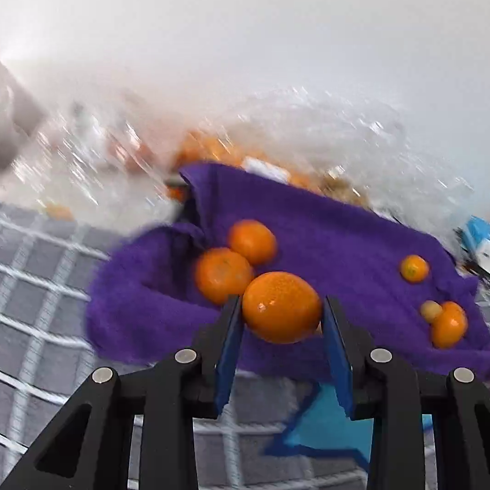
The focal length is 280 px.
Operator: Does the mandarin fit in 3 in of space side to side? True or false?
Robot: True.
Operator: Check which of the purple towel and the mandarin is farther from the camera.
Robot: purple towel
